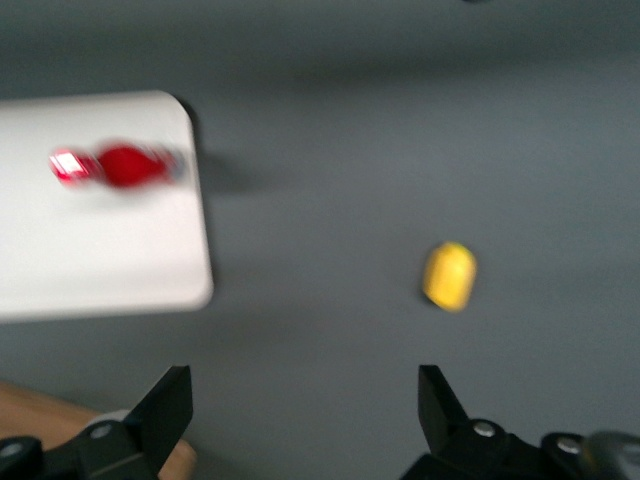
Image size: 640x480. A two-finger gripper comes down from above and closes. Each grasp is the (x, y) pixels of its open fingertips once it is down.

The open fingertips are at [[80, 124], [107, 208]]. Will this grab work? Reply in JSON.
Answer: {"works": true}

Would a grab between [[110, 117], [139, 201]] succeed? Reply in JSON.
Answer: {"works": false, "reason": "misses"}

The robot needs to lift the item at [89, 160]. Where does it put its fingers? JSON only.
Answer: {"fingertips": [[77, 140], [100, 196]]}

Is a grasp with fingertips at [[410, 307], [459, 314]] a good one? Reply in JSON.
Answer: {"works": false, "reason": "slips"}

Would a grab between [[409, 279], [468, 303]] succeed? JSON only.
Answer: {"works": true}

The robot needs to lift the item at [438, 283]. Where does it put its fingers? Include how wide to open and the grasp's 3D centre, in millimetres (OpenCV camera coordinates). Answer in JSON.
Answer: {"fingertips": [[422, 252], [468, 295]], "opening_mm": 86, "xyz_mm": [154, 43, 490]}

